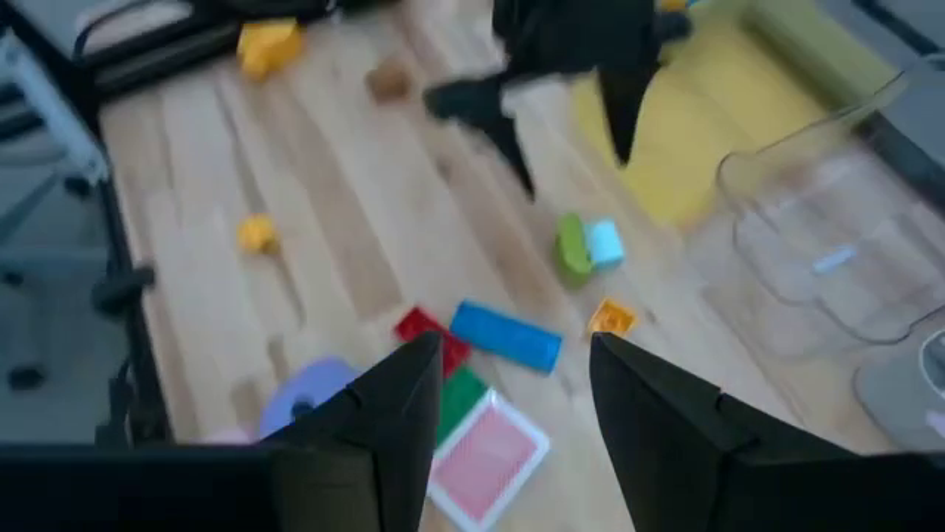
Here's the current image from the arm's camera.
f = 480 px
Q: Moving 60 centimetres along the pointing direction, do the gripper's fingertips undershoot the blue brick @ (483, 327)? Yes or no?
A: no
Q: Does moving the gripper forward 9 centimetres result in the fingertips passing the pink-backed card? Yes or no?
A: no
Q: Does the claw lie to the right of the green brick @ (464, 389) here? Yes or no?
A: yes
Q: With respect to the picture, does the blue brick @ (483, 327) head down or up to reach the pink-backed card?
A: down
